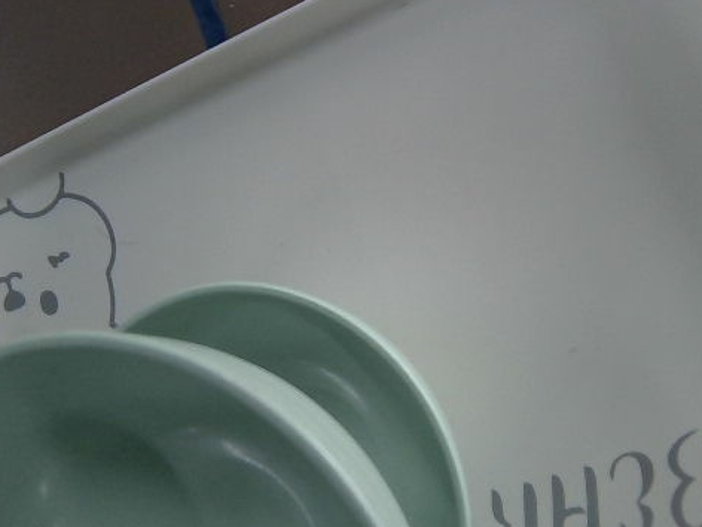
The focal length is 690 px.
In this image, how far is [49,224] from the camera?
292 millimetres

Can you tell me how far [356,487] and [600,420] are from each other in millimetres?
98

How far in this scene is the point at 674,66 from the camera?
0.217m

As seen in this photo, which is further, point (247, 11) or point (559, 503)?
point (247, 11)

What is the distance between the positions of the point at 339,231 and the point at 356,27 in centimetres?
7.5

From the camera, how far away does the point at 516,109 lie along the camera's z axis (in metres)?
0.233

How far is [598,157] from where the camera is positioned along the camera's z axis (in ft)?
0.738

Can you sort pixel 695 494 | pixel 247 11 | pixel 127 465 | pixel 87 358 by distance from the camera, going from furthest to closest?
pixel 247 11
pixel 695 494
pixel 127 465
pixel 87 358

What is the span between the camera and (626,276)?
8.76 inches

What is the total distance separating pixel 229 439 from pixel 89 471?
1.58 inches

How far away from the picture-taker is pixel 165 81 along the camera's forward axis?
0.879ft

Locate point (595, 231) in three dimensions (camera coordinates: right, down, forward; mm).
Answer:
(81, -11, 225)

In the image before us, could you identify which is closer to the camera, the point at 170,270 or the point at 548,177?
the point at 548,177

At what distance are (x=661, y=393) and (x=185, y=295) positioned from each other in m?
0.175

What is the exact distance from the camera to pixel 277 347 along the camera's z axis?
25.1 cm

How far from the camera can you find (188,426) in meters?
0.193

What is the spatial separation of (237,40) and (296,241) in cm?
7.9

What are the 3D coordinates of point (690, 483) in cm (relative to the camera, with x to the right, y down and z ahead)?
(10.8, 7.0, 21.8)

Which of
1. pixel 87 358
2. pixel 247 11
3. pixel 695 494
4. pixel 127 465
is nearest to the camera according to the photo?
pixel 87 358

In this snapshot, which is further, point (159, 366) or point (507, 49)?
point (507, 49)

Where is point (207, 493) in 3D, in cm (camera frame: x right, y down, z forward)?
(-4.1, 6.5, 19.7)

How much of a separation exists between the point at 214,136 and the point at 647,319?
0.559 feet

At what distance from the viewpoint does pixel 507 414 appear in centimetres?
23.5
